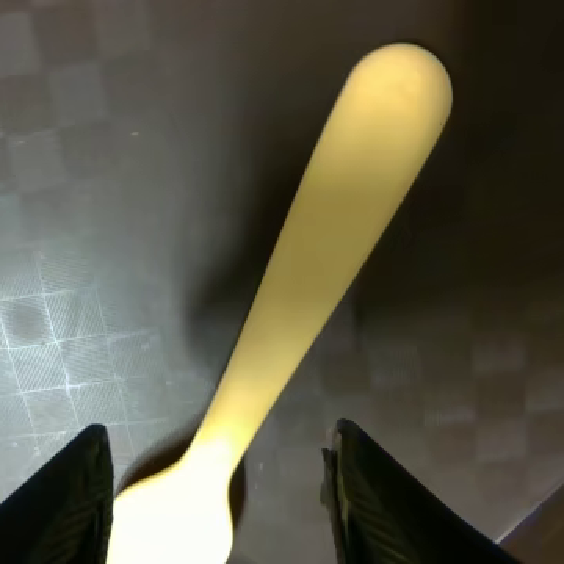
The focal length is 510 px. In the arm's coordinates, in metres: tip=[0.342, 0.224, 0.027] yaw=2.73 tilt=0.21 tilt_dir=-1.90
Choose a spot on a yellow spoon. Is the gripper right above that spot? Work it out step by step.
Yellow spoon: pixel (173, 527)
Going straight down, the gripper lands at: (214, 388)
Gap right in the image ≈ -0.011 m
Gap up in the image ≈ -0.041 m
Image right, in the arm's axes = (cos(yaw), sin(yaw)) = (cos(2.73), sin(2.73)) = (-0.916, 0.400)
Image up, in the arm's axes = (-sin(yaw), cos(yaw)) = (-0.400, -0.916)
Move = gap right × image right + gap up × image up = -0.011 × (-0.916, 0.400) + (-0.041) × (-0.400, -0.916) = (0.026, 0.033) m
Goal = tip + move = (0.342, 0.224) + (0.026, 0.033) = (0.368, 0.257) m
Distance to move = √(0.026² + 0.033²) = 0.042 m
Lined up (within 0.02 m)? 0.042 ≥ 0.02, so no
